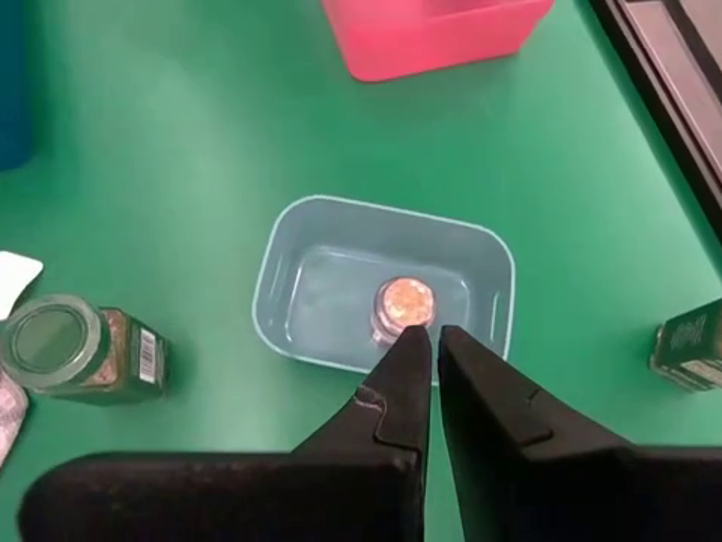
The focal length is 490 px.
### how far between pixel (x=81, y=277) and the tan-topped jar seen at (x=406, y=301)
0.234 meters.

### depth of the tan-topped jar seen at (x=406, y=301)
0.296 meters.

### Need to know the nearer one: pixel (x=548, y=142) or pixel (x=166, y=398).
Pixel (x=166, y=398).

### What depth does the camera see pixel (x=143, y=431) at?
0.326 meters.

